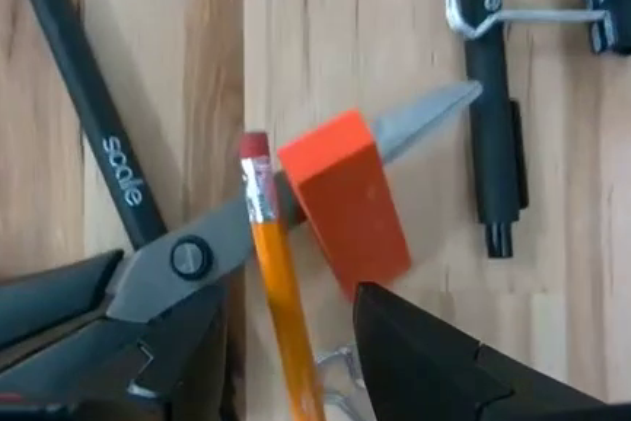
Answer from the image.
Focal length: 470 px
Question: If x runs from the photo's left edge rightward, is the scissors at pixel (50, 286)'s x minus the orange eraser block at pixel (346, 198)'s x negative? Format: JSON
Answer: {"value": "yes"}

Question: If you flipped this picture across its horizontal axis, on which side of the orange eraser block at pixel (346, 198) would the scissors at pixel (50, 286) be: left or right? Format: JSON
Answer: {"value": "left"}

